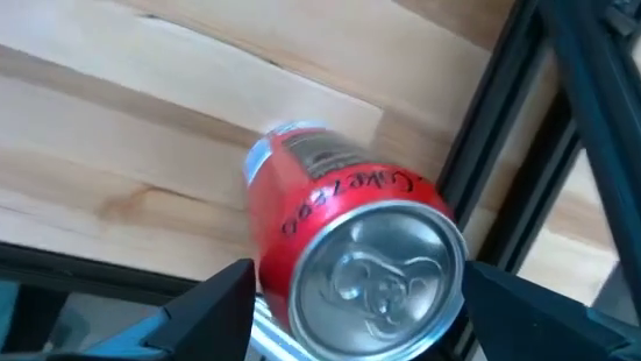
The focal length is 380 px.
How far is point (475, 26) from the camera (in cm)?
21.1
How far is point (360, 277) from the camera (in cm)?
10.3
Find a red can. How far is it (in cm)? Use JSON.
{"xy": [355, 262], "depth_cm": 10.2}
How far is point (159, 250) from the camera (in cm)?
21.2
